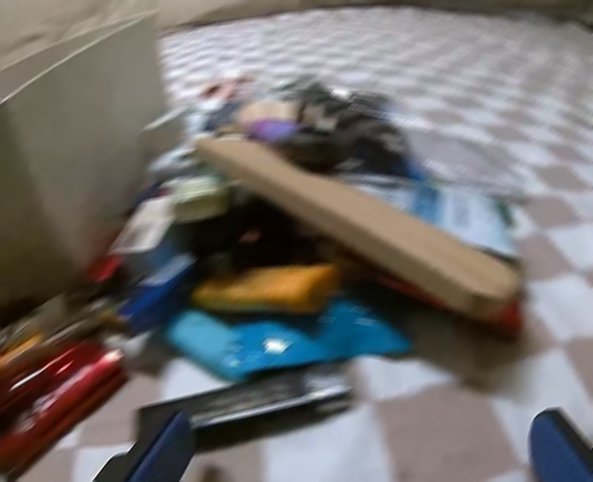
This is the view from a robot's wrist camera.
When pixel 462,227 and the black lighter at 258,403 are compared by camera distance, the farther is pixel 462,227.
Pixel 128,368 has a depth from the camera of 0.153 meters.
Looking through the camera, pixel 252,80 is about 0.386 meters away.
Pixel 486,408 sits 0.112 meters from the camera.
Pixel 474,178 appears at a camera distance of 0.206 meters.
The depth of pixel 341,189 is 0.166 meters.
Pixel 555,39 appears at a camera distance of 0.701 meters.
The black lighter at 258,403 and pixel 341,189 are 0.092 meters apart.
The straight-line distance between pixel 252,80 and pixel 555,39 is 0.774 meters.
